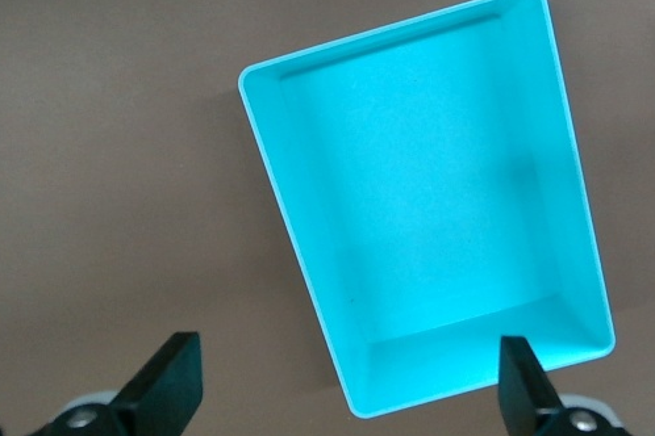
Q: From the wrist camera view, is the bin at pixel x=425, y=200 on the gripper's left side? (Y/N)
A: N
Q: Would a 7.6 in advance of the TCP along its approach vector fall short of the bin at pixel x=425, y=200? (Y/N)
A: Y
